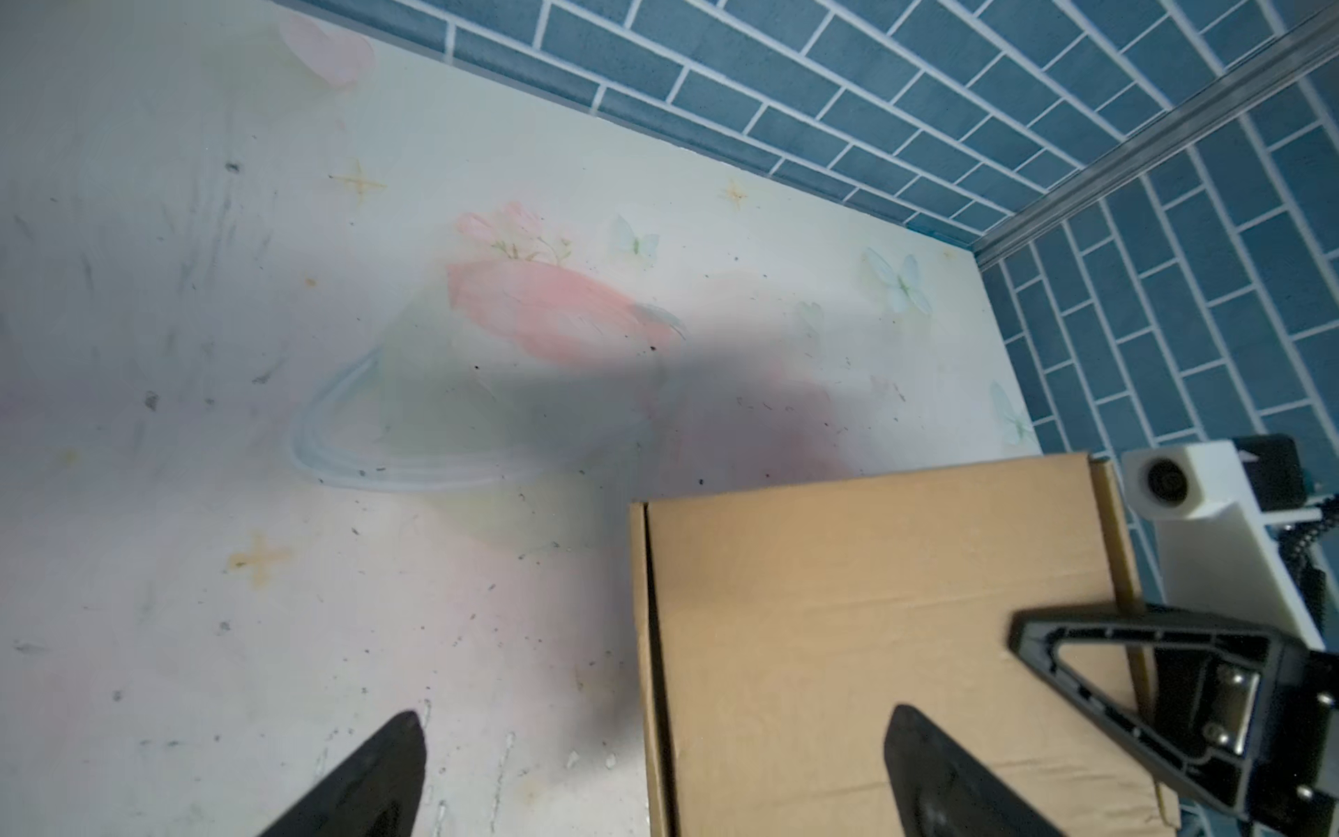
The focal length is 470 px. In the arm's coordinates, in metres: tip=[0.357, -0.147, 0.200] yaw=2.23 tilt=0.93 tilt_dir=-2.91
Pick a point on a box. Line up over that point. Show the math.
Box: pixel (825, 602)
Spot straight below the gripper: (472, 676)
Gap right in the image ≈ 0.109 m
Gap up in the image ≈ 0.028 m
Image right, in the arm's axes = (cos(yaw), sin(yaw)) = (cos(2.23), sin(2.23)) = (-0.612, 0.790)
Image up, in the arm's axes = (-sin(yaw), cos(yaw)) = (-0.790, -0.612)
Move = gap right × image right + gap up × image up = 0.109 × (-0.612, 0.790) + 0.028 × (-0.790, -0.612) = (-0.089, 0.069) m
Goal = tip + move = (0.357, -0.147) + (-0.089, 0.069) = (0.268, -0.078) m
Distance to move = √((-0.089)² + 0.069²) = 0.113 m
Lined up before moving (within 0.02 m)? 0.113 ≥ 0.02, so no
